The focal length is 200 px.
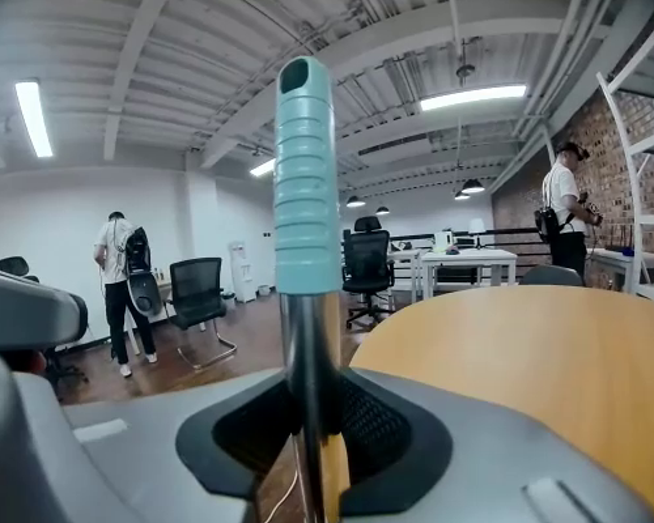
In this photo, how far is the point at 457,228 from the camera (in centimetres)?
471.5

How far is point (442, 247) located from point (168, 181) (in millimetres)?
4150

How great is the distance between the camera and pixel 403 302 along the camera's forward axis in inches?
108.57

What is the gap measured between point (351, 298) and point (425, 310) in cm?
279.1

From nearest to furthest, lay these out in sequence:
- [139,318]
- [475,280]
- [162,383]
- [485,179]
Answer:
[162,383]
[139,318]
[475,280]
[485,179]

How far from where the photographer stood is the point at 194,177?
284.4 cm

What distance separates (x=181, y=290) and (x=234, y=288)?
2.34 m

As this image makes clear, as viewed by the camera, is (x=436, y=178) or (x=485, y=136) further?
(x=436, y=178)

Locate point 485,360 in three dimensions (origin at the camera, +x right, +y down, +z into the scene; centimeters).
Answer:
(27.3, 16.4, 26.1)

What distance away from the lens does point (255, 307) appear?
10.586 ft

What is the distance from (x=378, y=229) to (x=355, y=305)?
3.941 feet

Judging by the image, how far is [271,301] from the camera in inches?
141.30

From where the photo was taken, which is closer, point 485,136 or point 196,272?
point 196,272

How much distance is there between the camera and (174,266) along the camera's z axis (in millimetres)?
1306

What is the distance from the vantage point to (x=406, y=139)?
310.0 centimetres

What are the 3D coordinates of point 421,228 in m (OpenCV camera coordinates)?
(2.615, -0.937, 5.146)

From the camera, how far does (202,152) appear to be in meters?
2.83

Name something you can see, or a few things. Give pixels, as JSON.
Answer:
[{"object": "pole", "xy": [309, 373]}]
